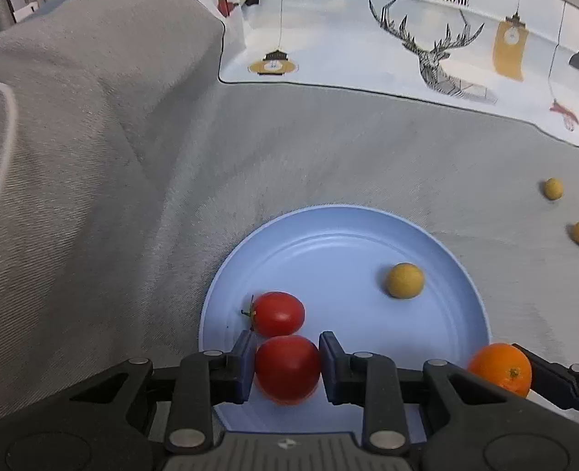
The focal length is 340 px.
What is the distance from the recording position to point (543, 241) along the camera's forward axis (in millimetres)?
283

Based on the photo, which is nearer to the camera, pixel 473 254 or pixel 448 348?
pixel 448 348

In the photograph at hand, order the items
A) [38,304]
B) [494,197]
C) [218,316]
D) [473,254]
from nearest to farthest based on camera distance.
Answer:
1. [38,304]
2. [218,316]
3. [473,254]
4. [494,197]

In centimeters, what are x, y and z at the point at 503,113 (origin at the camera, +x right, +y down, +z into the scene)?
(30.2, -17.8, 39.2)

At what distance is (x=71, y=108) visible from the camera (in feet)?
0.492

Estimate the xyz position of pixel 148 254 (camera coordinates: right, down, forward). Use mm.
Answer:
(-109, 14, 248)

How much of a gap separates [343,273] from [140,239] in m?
0.153

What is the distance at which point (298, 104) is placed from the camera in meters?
0.367

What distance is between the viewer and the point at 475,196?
12.13 inches

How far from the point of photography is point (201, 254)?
25.6 centimetres

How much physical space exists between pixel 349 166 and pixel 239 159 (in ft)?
0.343

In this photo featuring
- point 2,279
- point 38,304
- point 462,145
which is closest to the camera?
point 2,279

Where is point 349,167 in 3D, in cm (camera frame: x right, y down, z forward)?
(5.7, -6.5, 31.6)

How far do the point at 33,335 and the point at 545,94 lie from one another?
0.704 m

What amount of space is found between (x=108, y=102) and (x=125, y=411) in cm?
17.7

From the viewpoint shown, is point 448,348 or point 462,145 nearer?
point 448,348

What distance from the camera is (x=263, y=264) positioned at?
23.9 cm

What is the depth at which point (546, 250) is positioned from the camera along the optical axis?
10.91 inches

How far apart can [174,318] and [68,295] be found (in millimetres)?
87

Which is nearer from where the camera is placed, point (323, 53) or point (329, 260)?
point (329, 260)

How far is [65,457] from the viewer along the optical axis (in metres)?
0.043

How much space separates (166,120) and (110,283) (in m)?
0.134

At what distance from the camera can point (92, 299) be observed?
178mm
